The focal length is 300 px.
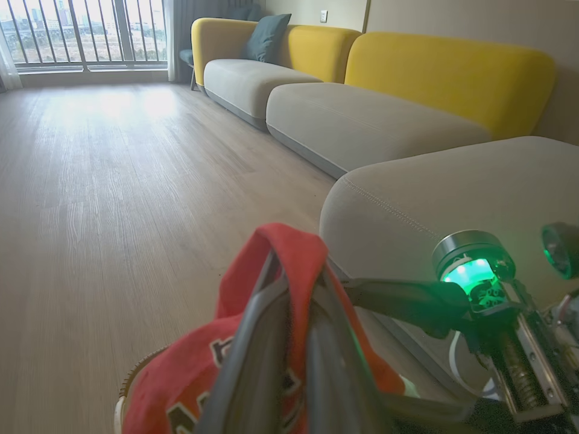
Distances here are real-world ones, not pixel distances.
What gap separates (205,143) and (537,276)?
5.717 feet

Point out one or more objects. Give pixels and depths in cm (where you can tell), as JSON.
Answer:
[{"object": "hanging cloth", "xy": [280, 241]}, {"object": "seat", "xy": [461, 192], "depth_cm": 61.5}]

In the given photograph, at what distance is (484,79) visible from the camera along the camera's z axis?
1.292 metres

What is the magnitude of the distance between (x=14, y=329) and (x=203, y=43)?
270.6 centimetres

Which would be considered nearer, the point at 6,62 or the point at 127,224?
the point at 127,224

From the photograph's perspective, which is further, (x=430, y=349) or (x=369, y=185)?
(x=369, y=185)

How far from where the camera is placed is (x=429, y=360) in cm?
60.4

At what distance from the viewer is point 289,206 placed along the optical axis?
1.256 meters

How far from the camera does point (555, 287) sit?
427mm

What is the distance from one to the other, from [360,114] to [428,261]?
895mm

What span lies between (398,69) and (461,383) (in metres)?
1.631

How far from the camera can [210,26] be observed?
261.4 cm

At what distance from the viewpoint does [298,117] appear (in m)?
1.563

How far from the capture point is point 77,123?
201.3 cm

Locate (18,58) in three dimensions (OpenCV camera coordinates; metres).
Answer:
(-2.678, -1.568, 2.834)

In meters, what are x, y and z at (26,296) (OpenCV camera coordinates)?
(-0.711, 0.216, 0.805)

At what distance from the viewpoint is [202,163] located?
5.164 feet

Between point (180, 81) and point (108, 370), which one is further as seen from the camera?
point (180, 81)
